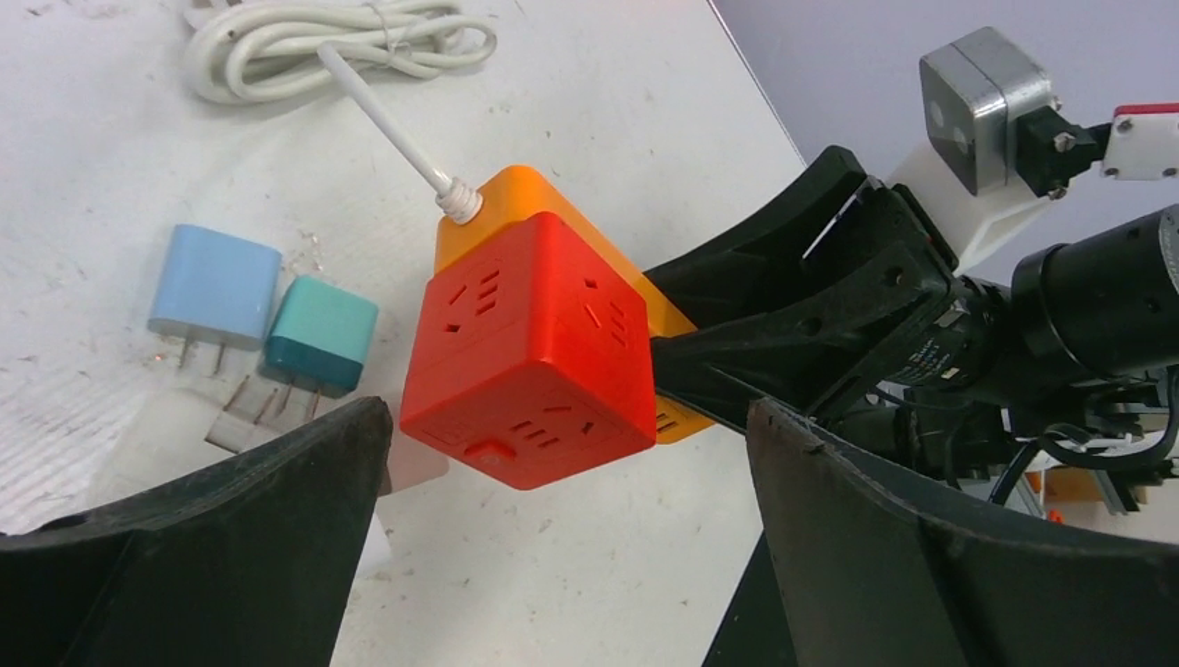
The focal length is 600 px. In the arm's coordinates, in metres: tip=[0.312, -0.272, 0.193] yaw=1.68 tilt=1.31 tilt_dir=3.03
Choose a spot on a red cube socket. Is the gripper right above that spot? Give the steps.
Red cube socket: pixel (530, 382)
Where the gripper would land: (500, 427)
Offset right in the image ≈ -0.003 m
Offset up in the image ≈ 0.008 m
Image right, in the arm's axes = (cos(yaw), sin(yaw)) = (cos(1.68), sin(1.68)) = (-0.109, 0.994)
Image up, in the arm's axes = (-sin(yaw), cos(yaw)) = (-0.994, -0.109)
Move = offset right · image right + offset up · image up = -0.003 · (-0.109, 0.994) + 0.008 · (-0.994, -0.109) = (-0.008, -0.004) m
Target = tip + move = (0.312, -0.272) + (-0.008, -0.004) = (0.304, -0.276) m
Length of the move = √((-0.008)² + (-0.004)²) = 0.009 m
Lined up (within 0.02 m)? 0.009 < 0.02, so yes
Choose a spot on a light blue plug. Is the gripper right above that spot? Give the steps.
Light blue plug: pixel (214, 292)
Where the gripper would land: (500, 427)
Offset right in the image ≈ -0.066 m
Offset up in the image ≈ 0.065 m
Image right, in the arm's axes = (cos(yaw), sin(yaw)) = (cos(1.68), sin(1.68)) = (-0.109, 0.994)
Image up, in the arm's axes = (-sin(yaw), cos(yaw)) = (-0.994, -0.109)
Move = offset right · image right + offset up · image up = -0.066 · (-0.109, 0.994) + 0.065 · (-0.994, -0.109) = (-0.057, -0.073) m
Target = tip + move = (0.312, -0.272) + (-0.057, -0.073) = (0.255, -0.345) m
Length of the move = √((-0.057)² + (-0.073)²) = 0.093 m
Lined up (within 0.02 m)? 0.093 ≥ 0.02, so no
